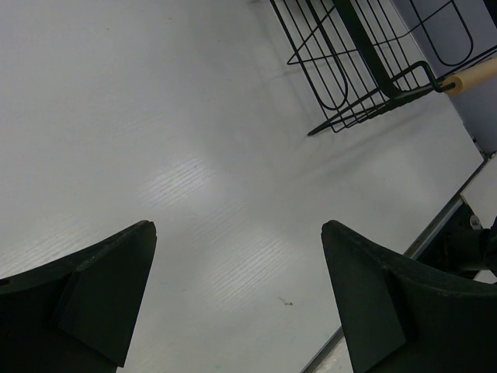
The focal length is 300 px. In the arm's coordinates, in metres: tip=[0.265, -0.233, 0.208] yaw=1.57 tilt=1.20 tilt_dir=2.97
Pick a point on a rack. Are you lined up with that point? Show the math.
Rack: at (363, 85)
Where the gripper would land if it went straight down: (172, 253)
Offset right in the picture ≈ 0.293 m
Offset up in the picture ≈ 0.280 m
Picture right, in the arm's axes = (cos(yaw), sin(yaw)) = (cos(1.57), sin(1.57)) = (0.001, 1.000)
Picture up, in the arm's axes = (-sin(yaw), cos(yaw)) = (-1.000, 0.001)
Move = offset right × picture right + offset up × picture up = 0.293 × (0.001, 1.000) + 0.280 × (-1.000, 0.001) = (-0.280, 0.293) m
Goal = tip + move = (0.265, -0.233) + (-0.280, 0.293) = (-0.015, 0.060) m
Distance to move = √((-0.280)² + 0.293²) = 0.405 m
Lined up (within 0.02 m)? 0.405 ≥ 0.02, so no
